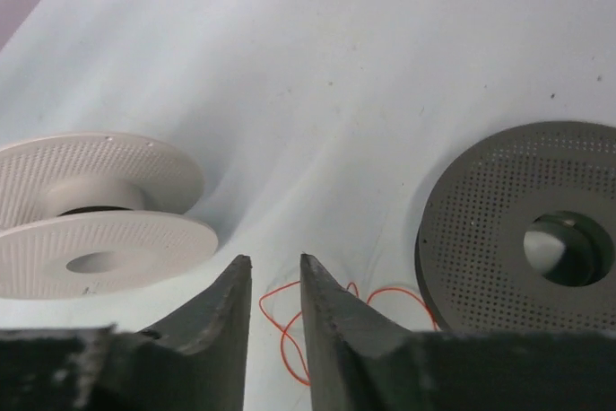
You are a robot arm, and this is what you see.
If a visual-servo error is the dark grey perforated spool's pixel position minus the perforated flange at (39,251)'s, does the x part of that error point left or right?
1) right
2) left
Answer:
1)
Suppose the perforated flange and the dark grey perforated spool switched positions. On which side of the dark grey perforated spool would the perforated flange then be, right or left?
1) right
2) left
Answer:
1)
With scissors working down from the picture's top, which of the dark grey perforated spool or the perforated flange do they reach first?
1) the dark grey perforated spool
2) the perforated flange
Answer:
1)
